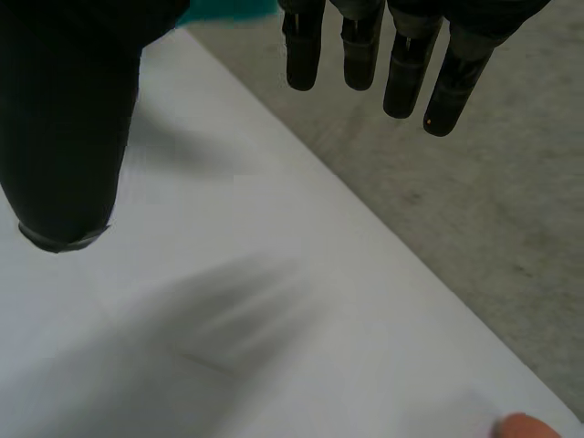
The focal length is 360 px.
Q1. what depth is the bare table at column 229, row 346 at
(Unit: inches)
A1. 10.3 inches

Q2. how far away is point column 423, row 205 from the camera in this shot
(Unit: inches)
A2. 25.3 inches

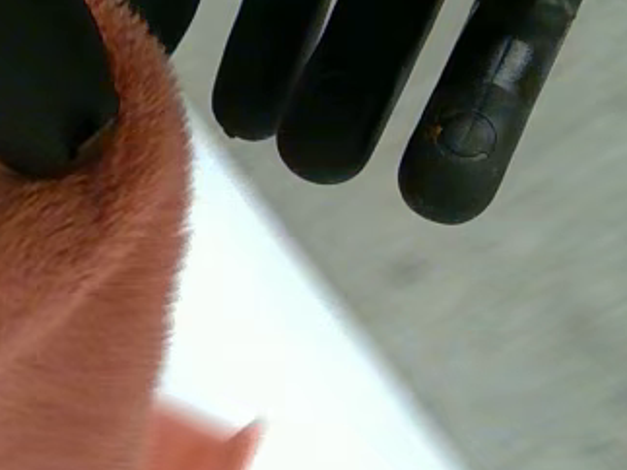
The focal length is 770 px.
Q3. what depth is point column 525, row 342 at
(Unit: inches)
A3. 25.7 inches

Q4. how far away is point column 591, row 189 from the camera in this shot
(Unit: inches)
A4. 24.3 inches

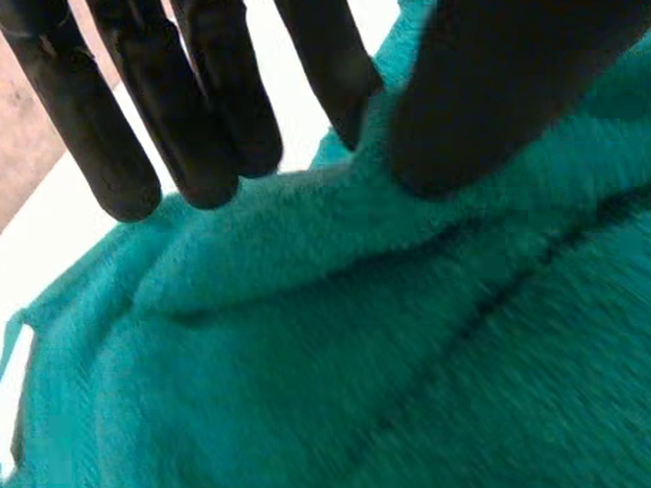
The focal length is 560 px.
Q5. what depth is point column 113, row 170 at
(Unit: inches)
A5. 4.6 inches

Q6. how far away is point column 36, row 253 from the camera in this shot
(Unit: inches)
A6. 16.5 inches

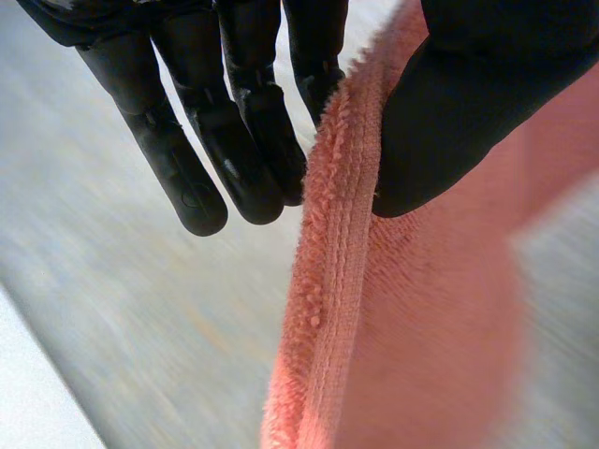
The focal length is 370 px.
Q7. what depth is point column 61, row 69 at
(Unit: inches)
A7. 33.8 inches

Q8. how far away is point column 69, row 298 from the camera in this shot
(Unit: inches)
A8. 25.8 inches

